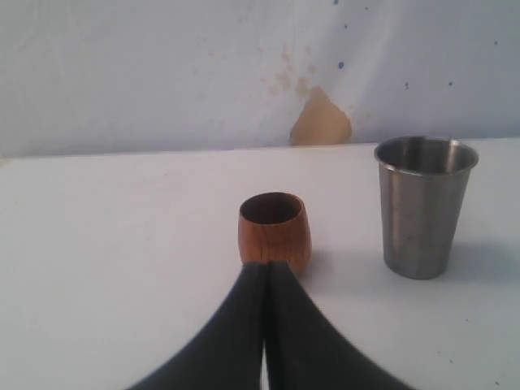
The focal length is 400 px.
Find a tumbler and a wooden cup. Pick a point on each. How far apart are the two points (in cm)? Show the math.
Tumbler: pixel (422, 207), depth: about 35.2 cm
Wooden cup: pixel (275, 230), depth: about 38.2 cm
Difference in the image plane: about 12.9 cm
Depth difference = 38.2 - 35.2 = 3.0 cm
Straight-line distance = sqrt(difference in the image plane^2 + depth difference^2) = sqrt(12.9^2 + 3.0^2) = 13.2 cm
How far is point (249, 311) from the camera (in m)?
0.086
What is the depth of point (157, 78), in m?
0.763
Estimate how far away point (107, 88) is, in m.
0.783
